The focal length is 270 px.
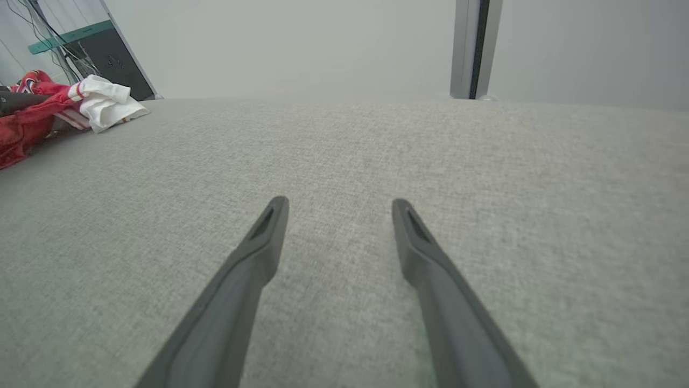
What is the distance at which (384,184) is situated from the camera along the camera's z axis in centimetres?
14.0

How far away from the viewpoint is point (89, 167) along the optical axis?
9.02 inches

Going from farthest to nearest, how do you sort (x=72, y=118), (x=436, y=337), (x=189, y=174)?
(x=72, y=118)
(x=189, y=174)
(x=436, y=337)

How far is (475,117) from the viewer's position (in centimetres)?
18.4

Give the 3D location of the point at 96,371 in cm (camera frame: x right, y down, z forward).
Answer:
(-9.0, 6.6, 9.0)

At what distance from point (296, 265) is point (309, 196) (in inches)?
1.69

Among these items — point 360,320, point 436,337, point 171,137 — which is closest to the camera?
point 436,337

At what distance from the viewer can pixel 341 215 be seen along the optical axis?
12.7cm

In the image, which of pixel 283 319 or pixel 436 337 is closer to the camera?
pixel 436 337

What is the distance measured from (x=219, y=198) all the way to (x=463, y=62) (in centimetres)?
46.3

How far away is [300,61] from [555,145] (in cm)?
55.1

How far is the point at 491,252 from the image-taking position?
10.0 cm

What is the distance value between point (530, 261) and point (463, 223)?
0.027m

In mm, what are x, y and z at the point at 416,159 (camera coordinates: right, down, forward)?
(43, -19, 154)

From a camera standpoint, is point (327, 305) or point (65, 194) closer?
point (327, 305)

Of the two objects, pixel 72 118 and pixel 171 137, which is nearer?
pixel 171 137

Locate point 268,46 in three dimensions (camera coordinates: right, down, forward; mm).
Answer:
(-170, -333, 592)

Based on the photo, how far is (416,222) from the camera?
93mm

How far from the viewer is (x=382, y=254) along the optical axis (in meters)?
0.107

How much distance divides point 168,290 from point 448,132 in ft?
0.583

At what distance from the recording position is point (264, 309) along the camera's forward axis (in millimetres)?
97

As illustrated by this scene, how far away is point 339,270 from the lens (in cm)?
10.4

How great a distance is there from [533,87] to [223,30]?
2.204 ft
